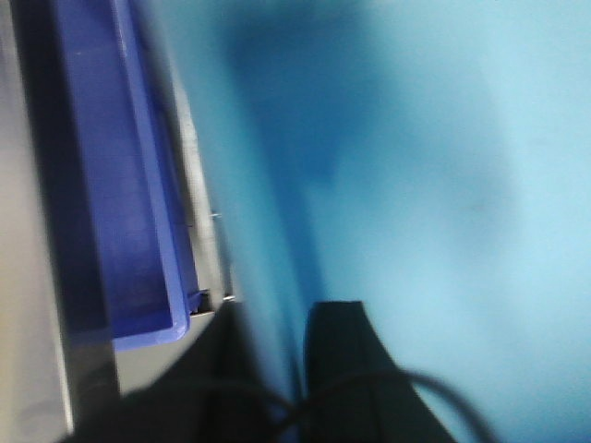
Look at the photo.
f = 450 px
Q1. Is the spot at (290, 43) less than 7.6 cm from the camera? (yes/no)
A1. No

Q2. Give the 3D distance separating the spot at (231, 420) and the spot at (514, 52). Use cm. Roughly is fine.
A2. About 17 cm, straight-line.

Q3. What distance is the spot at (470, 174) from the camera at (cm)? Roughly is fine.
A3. 18 cm from the camera.

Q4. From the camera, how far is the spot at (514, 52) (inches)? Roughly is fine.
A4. Its depth is about 7 in.

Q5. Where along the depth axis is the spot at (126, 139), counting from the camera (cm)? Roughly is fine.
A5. Roughly 74 cm.

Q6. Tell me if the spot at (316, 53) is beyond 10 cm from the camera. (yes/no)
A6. Yes

